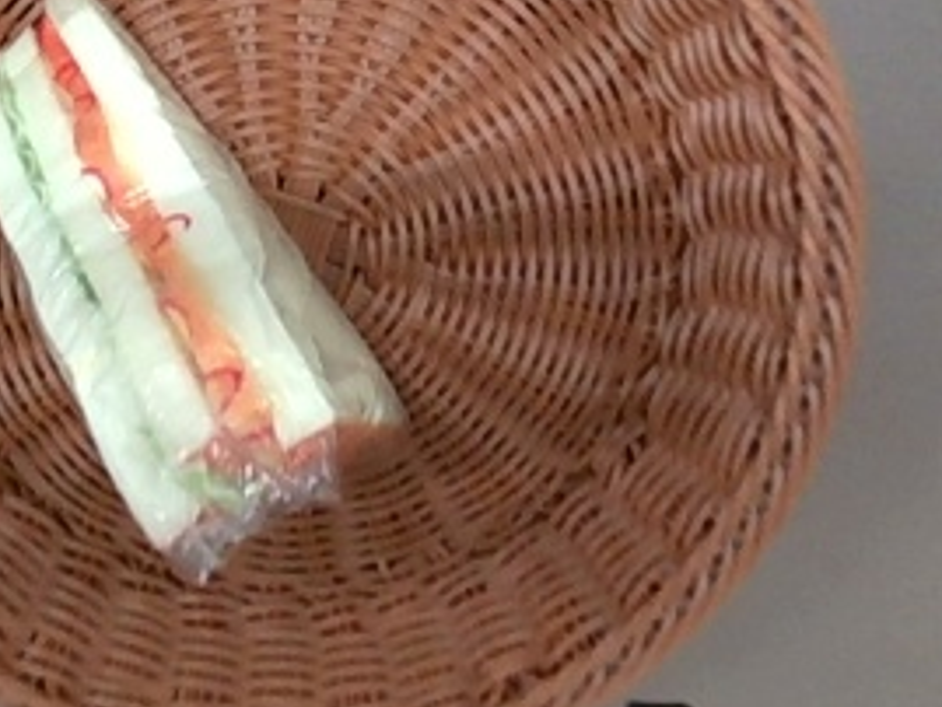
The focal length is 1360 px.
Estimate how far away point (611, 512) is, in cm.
38.3
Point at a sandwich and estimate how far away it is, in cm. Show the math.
Pixel: (229, 390)
Endpoints: (47, 339), (257, 199)
Apparent span = √((257 − 47)² + (339 − 199)²) = 252 px
Real span ≈ 5.7 cm
Depth = focal length × real span ÷ apparent span = 1360 × 5.7 ÷ 252 = 30.8 cm
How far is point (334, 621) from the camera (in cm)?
40.4
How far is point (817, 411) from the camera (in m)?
0.34
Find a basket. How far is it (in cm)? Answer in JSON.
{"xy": [492, 26], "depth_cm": 36.7}
